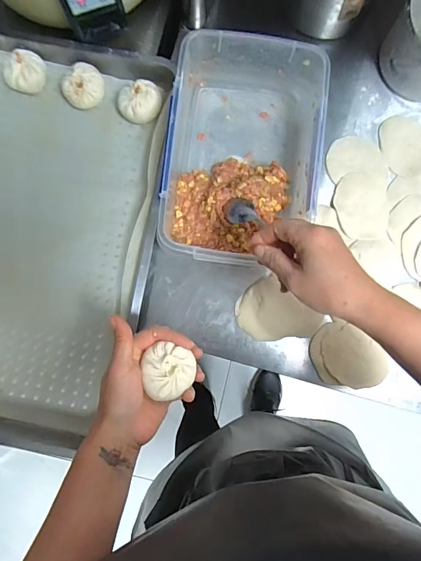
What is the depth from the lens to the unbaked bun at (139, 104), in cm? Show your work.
Edge pixels: (116, 102), (162, 102)
Actual size across the view ≈ 7.1 cm
Apparent size = 162 − 116 = 46 px
Focal length ≈ 380 px
Depth = focal length × actual size / apparent size = 380 × 7.1 / 46 = 58.7 cm
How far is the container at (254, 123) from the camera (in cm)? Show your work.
Edge pixels: (258, 34), (230, 264)
Actual size across the view ≈ 33.3 cm
Apparent size = √((258 − 230)² + (264 − 34)²) = 232 px
Depth = focal length × actual size / apparent size = 380 × 33.3 / 232 = 54.5 cm
